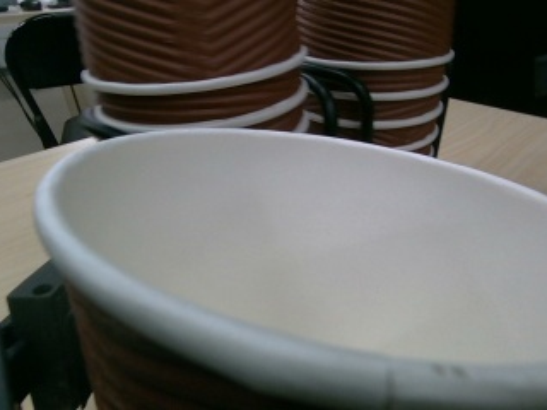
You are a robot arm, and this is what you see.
What distance is the point at x=535, y=287 from the camera at? Report lengths in mm. No need to be exact.
71 mm

Locate any cup and estimate the distance from the camera (mm). Answer 'N/A' if you can't see it.
x=351, y=257, 97 mm

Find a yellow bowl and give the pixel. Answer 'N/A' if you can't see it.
N/A

Guess how far the point at x=450, y=245 is from the lens. Report lengths in mm. No need to be exact.
86 mm

